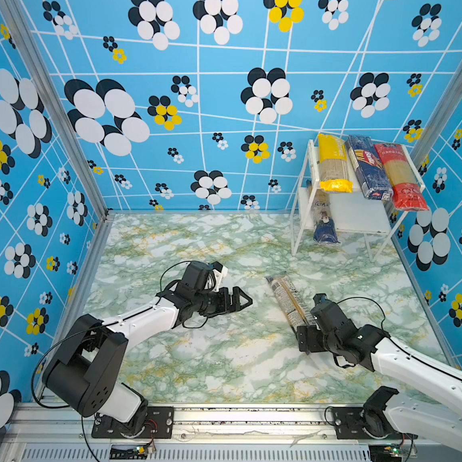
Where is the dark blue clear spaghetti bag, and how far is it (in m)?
(325, 230), 0.900 m
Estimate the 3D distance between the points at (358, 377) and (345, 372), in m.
0.037
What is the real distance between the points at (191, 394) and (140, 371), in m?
0.159
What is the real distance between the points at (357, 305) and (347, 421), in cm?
34.8
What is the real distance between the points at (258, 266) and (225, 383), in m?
0.407
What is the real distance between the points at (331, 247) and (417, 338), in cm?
38.9
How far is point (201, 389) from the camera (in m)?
0.807
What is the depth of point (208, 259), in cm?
107.7
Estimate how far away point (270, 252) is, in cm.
109.9
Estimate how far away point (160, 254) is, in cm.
109.6
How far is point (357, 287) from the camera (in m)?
1.003
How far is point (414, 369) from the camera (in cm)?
51.5
